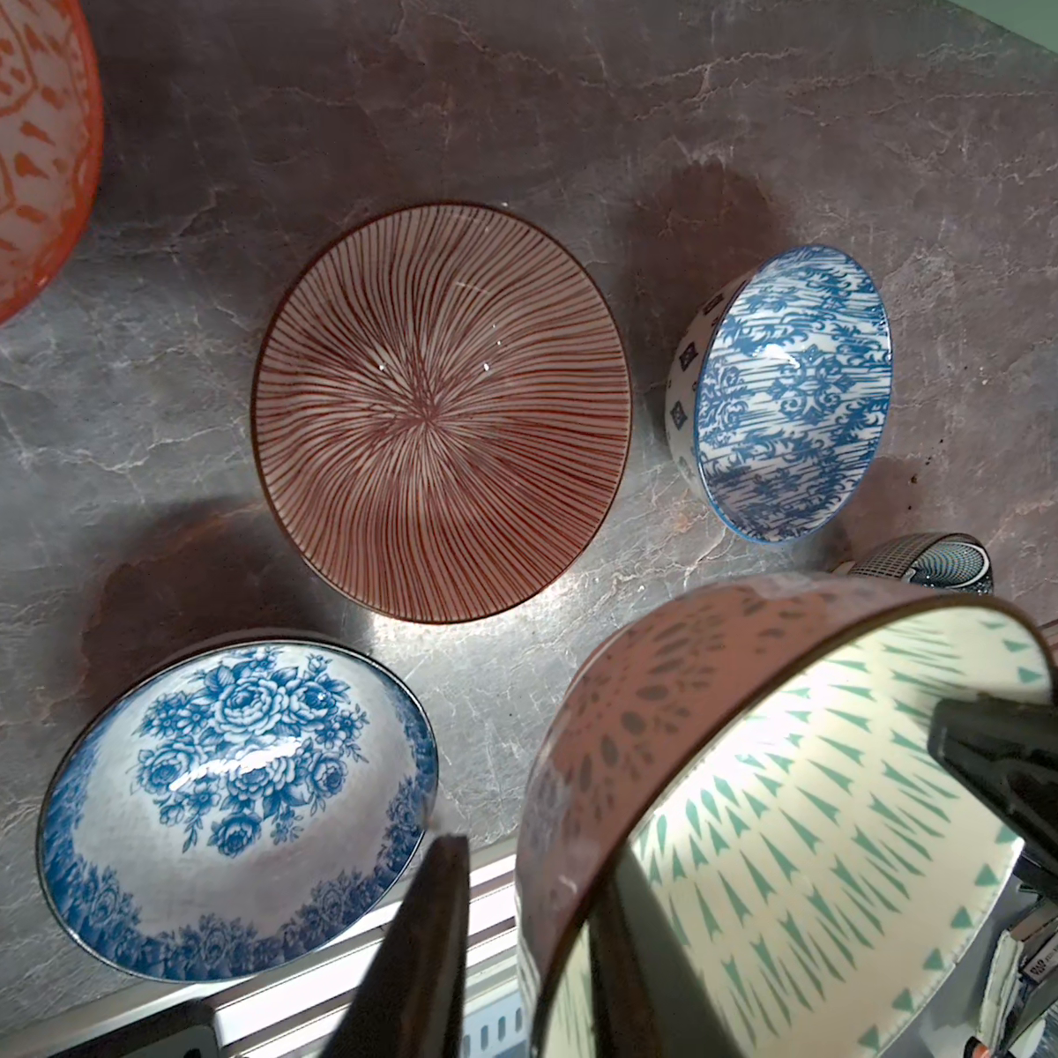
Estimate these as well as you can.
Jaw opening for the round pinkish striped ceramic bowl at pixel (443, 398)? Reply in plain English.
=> 11.3 cm
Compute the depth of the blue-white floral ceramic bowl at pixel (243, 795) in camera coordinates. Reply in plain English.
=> Close to 23.5 cm.
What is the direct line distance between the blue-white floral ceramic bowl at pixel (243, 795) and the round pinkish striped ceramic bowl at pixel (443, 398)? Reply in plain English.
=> Estimated: 16.5 cm.
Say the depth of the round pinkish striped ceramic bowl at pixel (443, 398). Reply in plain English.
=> It's about 21.4 cm away.
